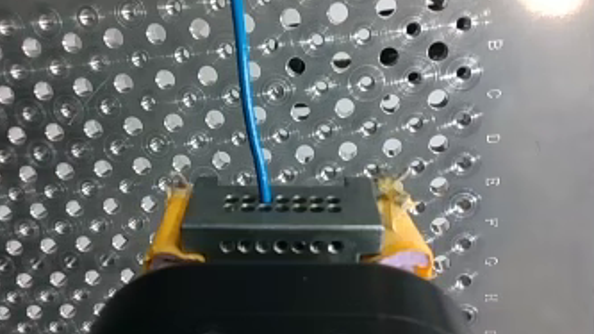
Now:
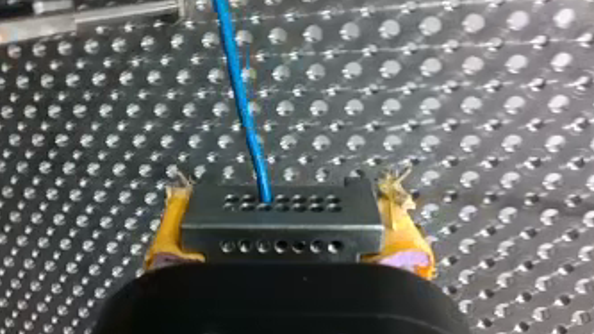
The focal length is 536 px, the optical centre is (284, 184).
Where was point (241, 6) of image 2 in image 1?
out of view
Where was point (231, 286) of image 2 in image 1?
on the gripper
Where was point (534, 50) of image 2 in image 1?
[106, 117]
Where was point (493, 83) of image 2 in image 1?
[79, 150]
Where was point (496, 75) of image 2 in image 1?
[80, 143]
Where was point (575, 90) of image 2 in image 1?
[153, 153]
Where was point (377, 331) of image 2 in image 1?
on the gripper
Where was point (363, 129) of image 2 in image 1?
out of view
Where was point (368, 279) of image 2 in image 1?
on the gripper
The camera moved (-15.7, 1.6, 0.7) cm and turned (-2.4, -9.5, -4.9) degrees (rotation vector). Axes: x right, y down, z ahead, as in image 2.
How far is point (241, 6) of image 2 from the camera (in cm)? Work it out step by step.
Same point in image 1: out of view, so can't triangulate
Depth ≈ 29.3 cm
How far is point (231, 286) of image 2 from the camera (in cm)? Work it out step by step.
Same point in image 1: it moves with the camera, so can't triangulate
Depth ≈ 8.4 cm
